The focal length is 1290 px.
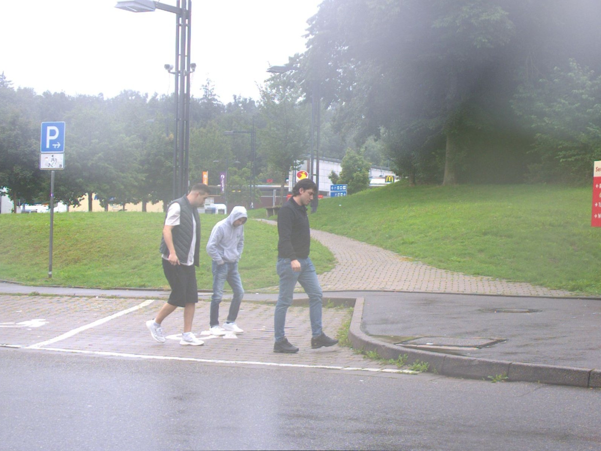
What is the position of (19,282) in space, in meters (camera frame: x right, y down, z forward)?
(-5.48, 1.10, 25.04)

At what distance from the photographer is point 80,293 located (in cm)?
2223

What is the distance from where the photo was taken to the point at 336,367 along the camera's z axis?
12.7 metres

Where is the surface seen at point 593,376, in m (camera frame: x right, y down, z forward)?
(2.44, 1.25, 10.74)

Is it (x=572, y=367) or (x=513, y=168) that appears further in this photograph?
(x=513, y=168)

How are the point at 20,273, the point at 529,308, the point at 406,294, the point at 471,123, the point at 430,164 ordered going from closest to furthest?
the point at 529,308
the point at 406,294
the point at 20,273
the point at 471,123
the point at 430,164

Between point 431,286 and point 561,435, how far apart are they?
1251 centimetres

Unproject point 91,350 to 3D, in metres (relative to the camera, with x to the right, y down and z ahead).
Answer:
(-2.36, 1.40, 14.50)

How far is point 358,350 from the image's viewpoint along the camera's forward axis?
1388cm

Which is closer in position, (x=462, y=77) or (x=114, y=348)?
(x=114, y=348)

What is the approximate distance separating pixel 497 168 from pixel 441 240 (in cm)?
2160

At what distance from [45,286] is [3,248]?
6.05m

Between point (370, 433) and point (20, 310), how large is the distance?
11.8 metres

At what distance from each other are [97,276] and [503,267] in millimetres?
7911

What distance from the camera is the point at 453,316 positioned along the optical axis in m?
16.3

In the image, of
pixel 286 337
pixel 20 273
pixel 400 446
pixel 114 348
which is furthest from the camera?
pixel 20 273

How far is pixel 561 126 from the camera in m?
41.7

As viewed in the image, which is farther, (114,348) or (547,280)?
(547,280)

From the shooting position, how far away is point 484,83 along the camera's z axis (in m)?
47.6

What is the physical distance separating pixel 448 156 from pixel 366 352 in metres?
37.4

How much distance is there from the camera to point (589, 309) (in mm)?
17432

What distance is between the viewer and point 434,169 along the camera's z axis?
50.7 meters

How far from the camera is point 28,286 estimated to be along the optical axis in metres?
24.4
